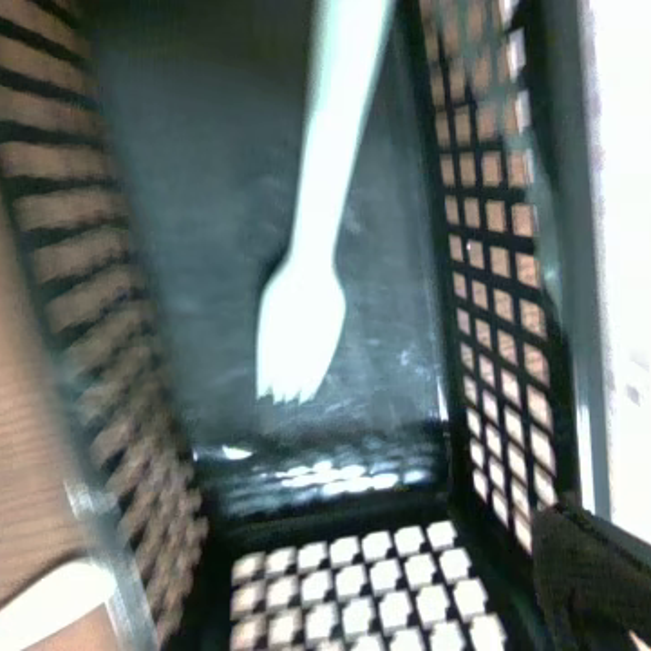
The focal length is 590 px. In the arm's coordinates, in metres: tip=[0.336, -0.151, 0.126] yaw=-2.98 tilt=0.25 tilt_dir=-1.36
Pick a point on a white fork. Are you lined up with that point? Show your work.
White fork: at (302, 301)
Spot straight below the gripper: (250, 341)
Offset right in the picture ≈ 0.019 m
Offset up in the picture ≈ 0.016 m
Picture right, in the arm's axes = (cos(yaw), sin(yaw)) = (cos(-2.98), sin(-2.98)) = (-0.987, -0.161)
Picture up, in the arm's axes = (-sin(yaw), cos(yaw)) = (0.161, -0.987)
Move = offset right × picture right + offset up × picture up = 0.019 × (-0.987, -0.161) + 0.016 × (0.161, -0.987) = (-0.016, -0.019) m
Target = tip + move = (0.336, -0.151) + (-0.016, -0.019) = (0.320, -0.170) m
Length of the move = √((-0.016)² + (-0.019)²) = 0.025 m
Lined up (within 0.02 m)? 0.025 ≥ 0.02, so no
